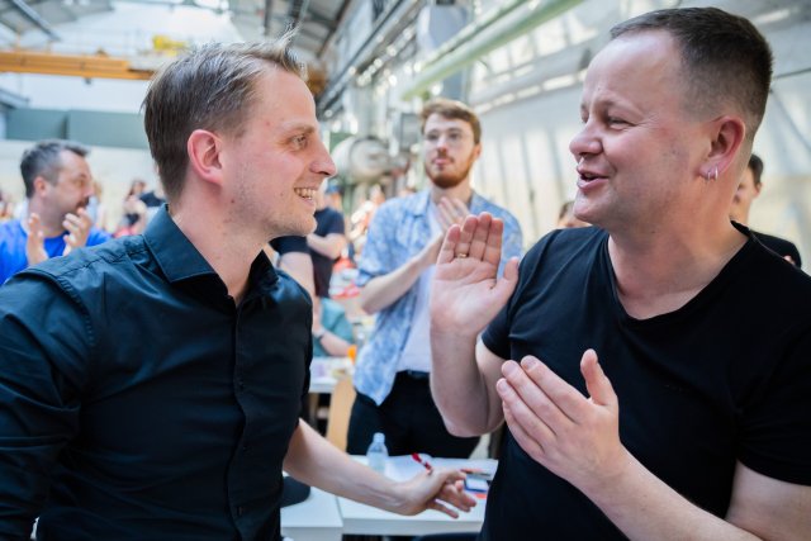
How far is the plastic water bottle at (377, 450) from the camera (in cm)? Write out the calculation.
Edge pixels: (382, 433), (373, 469)
Physical size ≈ 13.9 cm
Size in pixels = √((382 − 373)² + (469 − 433)²) = 37 px
Focal length ≈ 660 px
Distance from the camera = focal length × physical size / size in pixels = 660 × 13.9 / 37 = 247.9 cm
